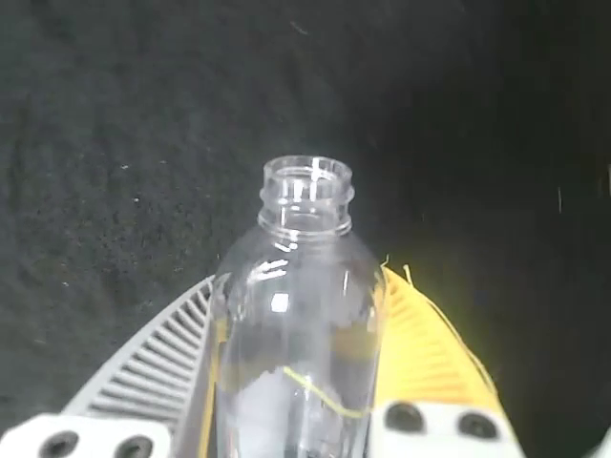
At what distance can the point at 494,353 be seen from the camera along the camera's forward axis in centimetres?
17.2

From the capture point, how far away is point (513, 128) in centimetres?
15.0

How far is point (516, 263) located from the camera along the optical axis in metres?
0.163

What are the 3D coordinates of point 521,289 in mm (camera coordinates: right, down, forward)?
(86, 25, 165)

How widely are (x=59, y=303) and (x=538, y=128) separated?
7.58 inches

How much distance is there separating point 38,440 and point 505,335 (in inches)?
6.29

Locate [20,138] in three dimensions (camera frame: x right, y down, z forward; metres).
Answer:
(-0.100, -0.031, 0.160)

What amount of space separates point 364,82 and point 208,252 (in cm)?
8.4

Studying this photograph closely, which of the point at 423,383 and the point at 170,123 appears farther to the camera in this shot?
the point at 170,123

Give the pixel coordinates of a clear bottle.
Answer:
(298, 325)

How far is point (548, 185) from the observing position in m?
0.155

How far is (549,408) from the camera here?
0.579 ft

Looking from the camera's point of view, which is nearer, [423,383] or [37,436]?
[37,436]

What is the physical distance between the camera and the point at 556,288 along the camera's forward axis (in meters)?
0.164

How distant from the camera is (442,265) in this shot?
0.539ft

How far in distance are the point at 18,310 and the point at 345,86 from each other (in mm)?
157

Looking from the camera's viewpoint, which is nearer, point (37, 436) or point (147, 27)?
point (37, 436)

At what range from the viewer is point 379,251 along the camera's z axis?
0.539 feet
